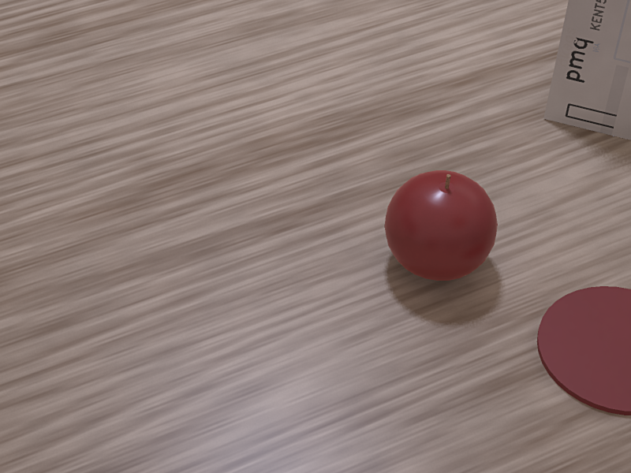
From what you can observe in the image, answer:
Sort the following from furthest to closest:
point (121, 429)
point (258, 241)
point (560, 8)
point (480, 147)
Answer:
point (560, 8) > point (480, 147) > point (258, 241) > point (121, 429)

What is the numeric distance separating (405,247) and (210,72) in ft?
0.836

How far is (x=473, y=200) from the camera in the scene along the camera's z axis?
2.984 ft

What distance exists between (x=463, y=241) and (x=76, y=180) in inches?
10.74

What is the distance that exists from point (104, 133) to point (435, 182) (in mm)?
255

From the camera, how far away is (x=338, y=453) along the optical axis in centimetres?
84.3

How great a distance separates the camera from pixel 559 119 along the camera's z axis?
106.2cm

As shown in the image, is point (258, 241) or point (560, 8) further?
point (560, 8)

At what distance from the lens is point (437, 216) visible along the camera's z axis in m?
0.900

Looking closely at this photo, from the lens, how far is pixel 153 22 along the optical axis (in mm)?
1125

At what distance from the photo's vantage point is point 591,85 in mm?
1033

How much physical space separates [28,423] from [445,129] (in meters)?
0.380

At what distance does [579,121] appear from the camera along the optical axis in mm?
1058

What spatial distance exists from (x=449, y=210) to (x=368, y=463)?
0.549 feet

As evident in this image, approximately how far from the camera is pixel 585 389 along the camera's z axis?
0.882 meters

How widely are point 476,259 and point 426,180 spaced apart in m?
0.059

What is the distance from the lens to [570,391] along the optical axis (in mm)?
881

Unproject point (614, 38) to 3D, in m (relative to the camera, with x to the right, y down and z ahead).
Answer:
(0.205, -0.136, 1.001)

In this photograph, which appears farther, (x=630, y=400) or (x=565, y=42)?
(x=565, y=42)

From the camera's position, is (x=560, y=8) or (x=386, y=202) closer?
(x=386, y=202)

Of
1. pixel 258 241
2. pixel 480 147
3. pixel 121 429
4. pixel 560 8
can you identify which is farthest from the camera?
pixel 560 8

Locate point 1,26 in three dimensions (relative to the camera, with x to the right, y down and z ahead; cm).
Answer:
(-23.9, -16.0, 111.2)

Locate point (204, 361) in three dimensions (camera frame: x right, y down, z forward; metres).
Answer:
(-0.067, 0.076, 0.887)
